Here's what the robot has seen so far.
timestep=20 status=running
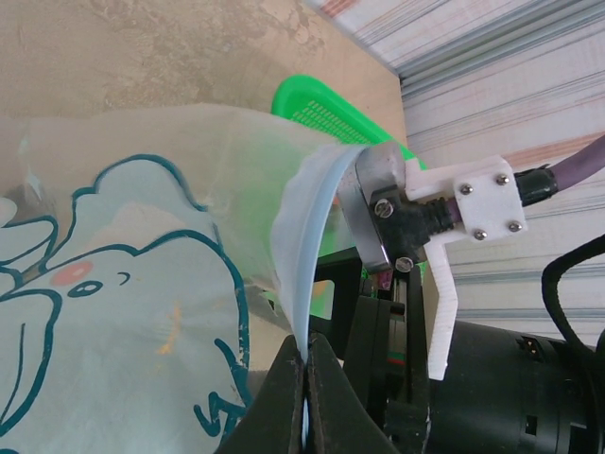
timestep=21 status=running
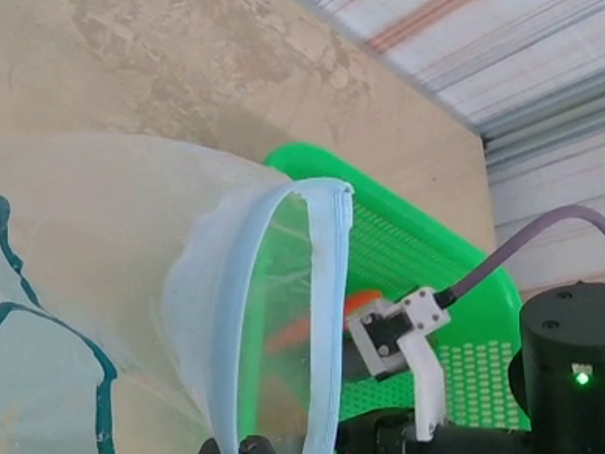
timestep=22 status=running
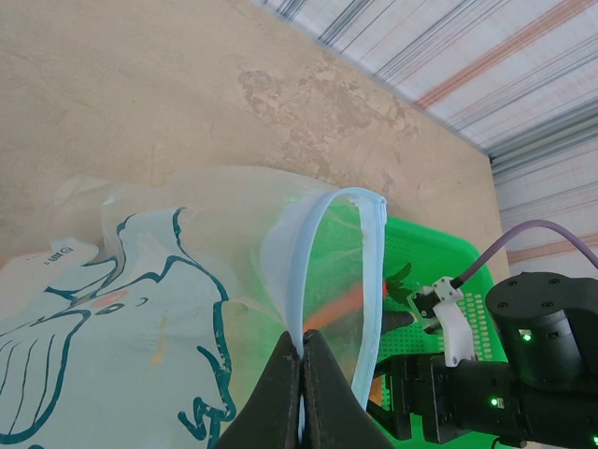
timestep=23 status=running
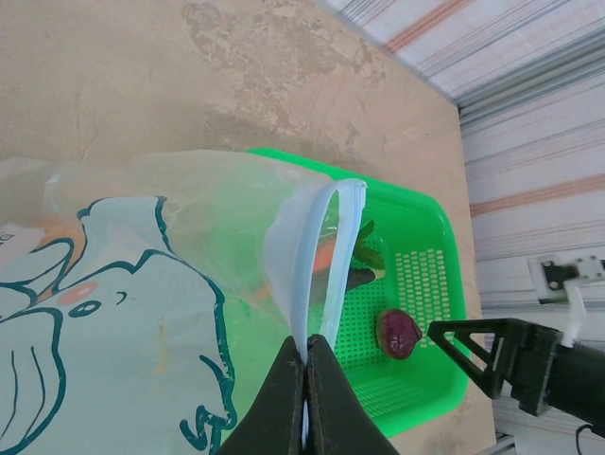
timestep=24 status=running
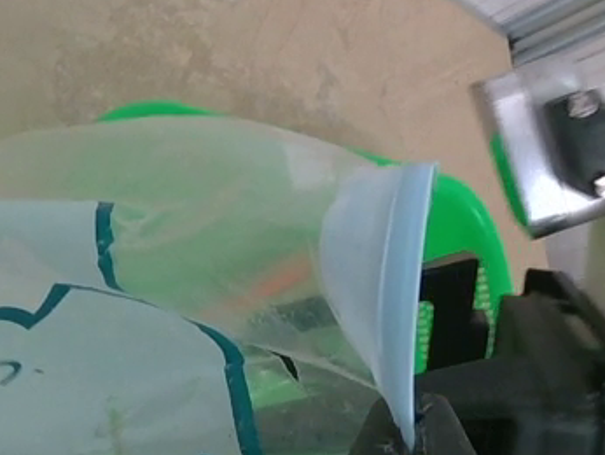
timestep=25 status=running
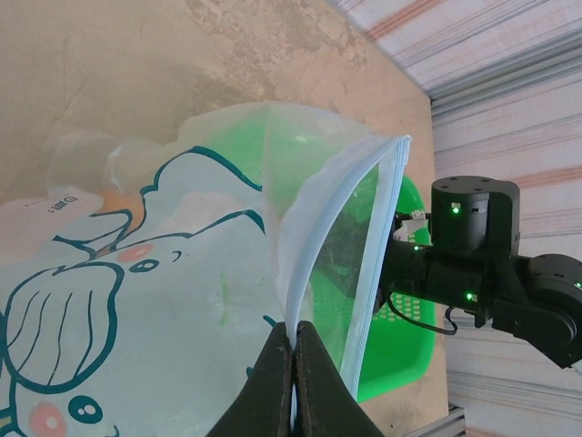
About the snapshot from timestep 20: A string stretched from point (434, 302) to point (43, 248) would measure 0.275 m.
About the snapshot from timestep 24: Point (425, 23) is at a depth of 0.778 m.
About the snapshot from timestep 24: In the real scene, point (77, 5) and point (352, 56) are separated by 0.277 m, point to point.
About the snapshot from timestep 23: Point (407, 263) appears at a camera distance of 0.544 m.
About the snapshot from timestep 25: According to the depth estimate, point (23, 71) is 0.273 m from the camera.
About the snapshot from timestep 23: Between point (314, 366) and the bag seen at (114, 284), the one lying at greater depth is the bag seen at (114, 284).
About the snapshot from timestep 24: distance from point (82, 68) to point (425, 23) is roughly 0.452 m
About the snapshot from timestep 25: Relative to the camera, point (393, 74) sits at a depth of 0.741 m.
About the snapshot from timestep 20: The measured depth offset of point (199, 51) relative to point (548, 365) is 0.281 m.
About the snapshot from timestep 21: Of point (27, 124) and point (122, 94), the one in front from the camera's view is point (27, 124).
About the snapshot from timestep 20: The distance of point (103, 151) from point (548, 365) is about 0.335 m.
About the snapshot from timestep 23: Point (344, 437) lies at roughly 0.055 m from the camera.
